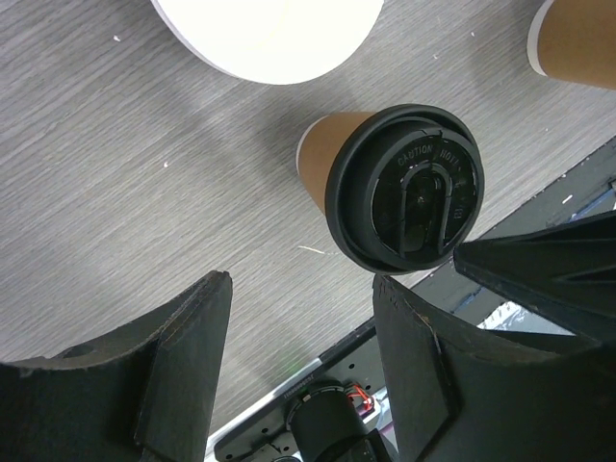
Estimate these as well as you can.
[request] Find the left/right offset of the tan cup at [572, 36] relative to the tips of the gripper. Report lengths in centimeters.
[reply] 18.1 centimeters to the right
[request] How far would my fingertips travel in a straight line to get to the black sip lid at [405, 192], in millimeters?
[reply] 67 millimeters
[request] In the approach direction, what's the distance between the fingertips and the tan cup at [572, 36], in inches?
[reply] 7.0 inches
